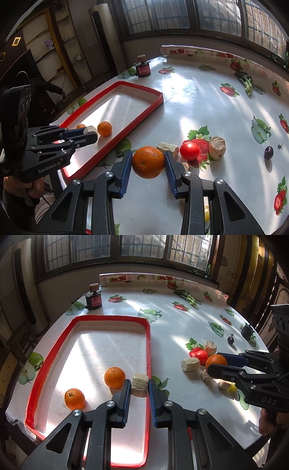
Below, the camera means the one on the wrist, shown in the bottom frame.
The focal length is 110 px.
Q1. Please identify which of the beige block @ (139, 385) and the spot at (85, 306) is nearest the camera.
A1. The beige block @ (139, 385)

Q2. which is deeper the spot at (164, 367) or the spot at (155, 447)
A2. The spot at (164, 367)

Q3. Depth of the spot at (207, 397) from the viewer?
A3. 17.8 centimetres

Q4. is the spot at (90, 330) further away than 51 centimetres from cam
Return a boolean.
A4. False

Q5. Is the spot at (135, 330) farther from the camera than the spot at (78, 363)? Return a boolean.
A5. True

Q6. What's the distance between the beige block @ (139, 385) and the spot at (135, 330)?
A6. 19.5 centimetres

